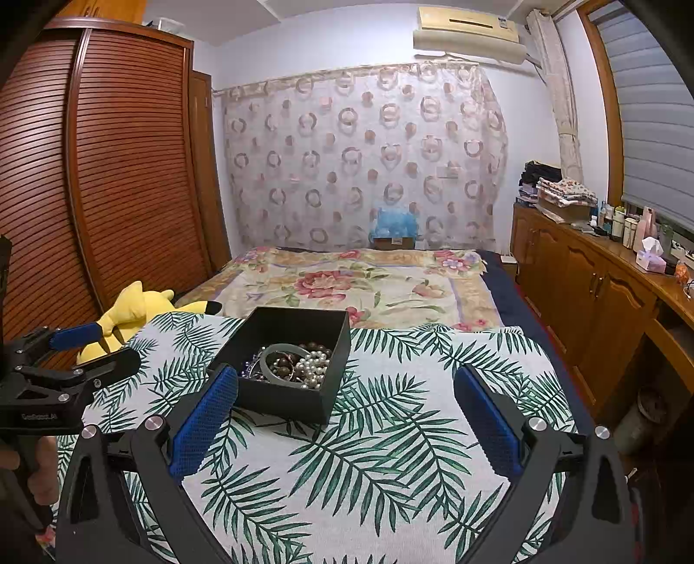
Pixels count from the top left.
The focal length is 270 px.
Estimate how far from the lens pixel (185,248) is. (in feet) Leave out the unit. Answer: 3.8
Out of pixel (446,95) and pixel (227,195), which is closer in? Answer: pixel (446,95)
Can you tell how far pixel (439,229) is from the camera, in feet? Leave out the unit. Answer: 6.4
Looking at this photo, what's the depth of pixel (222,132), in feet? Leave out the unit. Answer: 6.1
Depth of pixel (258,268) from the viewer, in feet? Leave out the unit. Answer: 4.4
